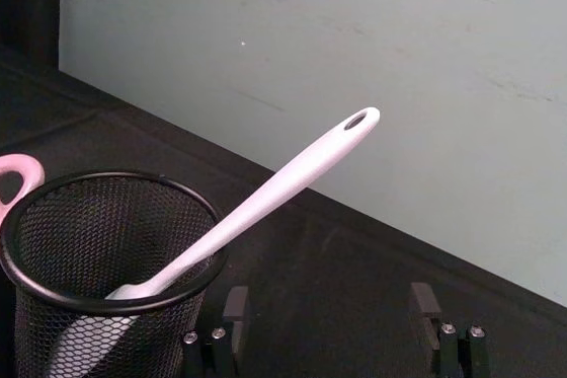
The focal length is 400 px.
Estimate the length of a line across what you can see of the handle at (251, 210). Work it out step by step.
Physical size ≈ 12.9 cm
Endpoints: (152, 289), (378, 110)
Size in the image = √((378 - 152)² + (289 - 110)²) = 288 px
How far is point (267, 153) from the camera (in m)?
0.800
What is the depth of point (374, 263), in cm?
36.4
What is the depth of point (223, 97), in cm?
78.5
